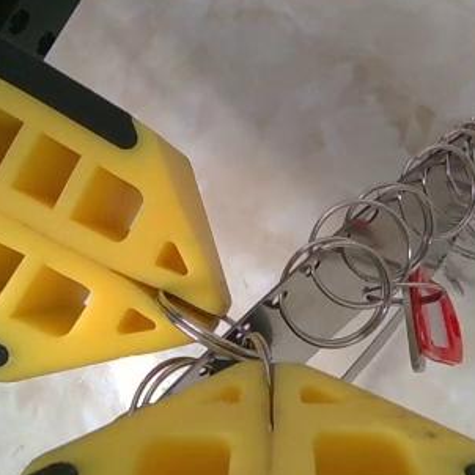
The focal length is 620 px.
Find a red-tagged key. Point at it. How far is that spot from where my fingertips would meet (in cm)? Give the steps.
Where the fingertips would meet: pixel (275, 396), depth ≈ 9.3 cm
Red-tagged key: pixel (433, 313), depth ≈ 14.8 cm
Ahead = object depth - fingertip depth = 14.8 - 9.3 = 5.5 cm
Right of the fingertips ≈ 3.8 cm
Down from the fingertips ≈ 0.1 cm
Distance = sqrt(ahead^2 + right^2 + down^2) = sqrt(5.5^2 + 3.8^2 + 0.1^2) = 6.7 cm
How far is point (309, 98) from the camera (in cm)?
28.6
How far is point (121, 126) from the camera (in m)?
0.108
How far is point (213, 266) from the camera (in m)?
0.115
